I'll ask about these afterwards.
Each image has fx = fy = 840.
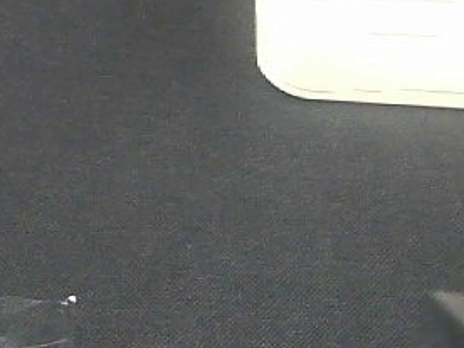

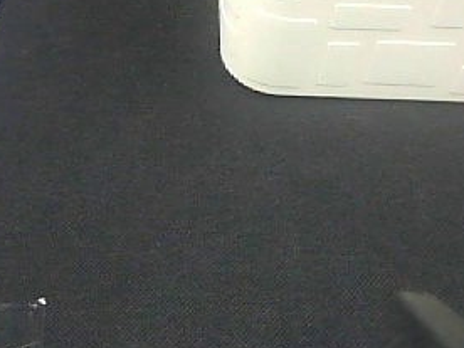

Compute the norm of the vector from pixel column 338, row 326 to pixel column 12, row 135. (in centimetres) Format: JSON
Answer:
{"result_cm": 19.4}
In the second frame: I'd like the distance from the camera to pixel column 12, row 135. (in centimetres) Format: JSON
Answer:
{"result_cm": 44.0}
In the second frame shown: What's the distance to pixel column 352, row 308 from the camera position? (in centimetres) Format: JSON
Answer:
{"result_cm": 40.1}
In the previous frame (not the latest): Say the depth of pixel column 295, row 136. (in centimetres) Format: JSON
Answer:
{"result_cm": 45.8}
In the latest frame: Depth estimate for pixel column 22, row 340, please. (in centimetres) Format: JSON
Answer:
{"result_cm": 37.3}
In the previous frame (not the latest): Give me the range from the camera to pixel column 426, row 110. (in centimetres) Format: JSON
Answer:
{"result_cm": 47.8}
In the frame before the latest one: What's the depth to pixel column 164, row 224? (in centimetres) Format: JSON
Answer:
{"result_cm": 41.6}
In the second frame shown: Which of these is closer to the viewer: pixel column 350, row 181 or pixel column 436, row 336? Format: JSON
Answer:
{"result": "pixel column 436, row 336"}
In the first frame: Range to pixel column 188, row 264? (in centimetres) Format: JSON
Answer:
{"result_cm": 40.4}
